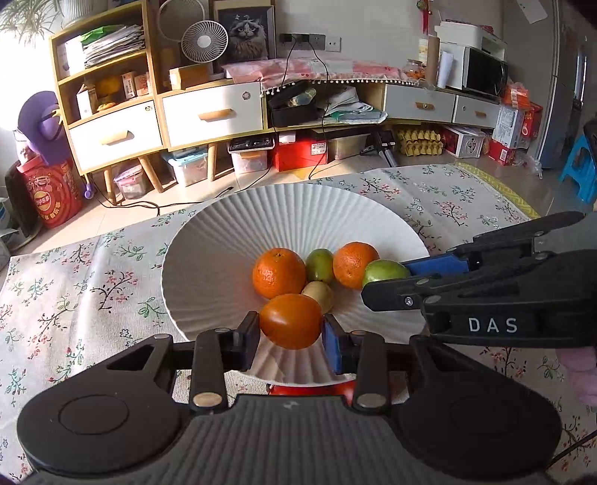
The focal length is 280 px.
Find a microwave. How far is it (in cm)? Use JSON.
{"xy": [477, 73], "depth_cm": 95.7}
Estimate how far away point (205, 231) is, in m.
0.23
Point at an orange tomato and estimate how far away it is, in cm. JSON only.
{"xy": [289, 319], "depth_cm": 13.5}
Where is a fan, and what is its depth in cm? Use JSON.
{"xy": [204, 43], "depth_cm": 77.7}
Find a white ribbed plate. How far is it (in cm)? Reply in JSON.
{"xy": [208, 290], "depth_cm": 19.6}
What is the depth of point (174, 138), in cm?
88.6
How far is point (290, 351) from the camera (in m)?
0.16
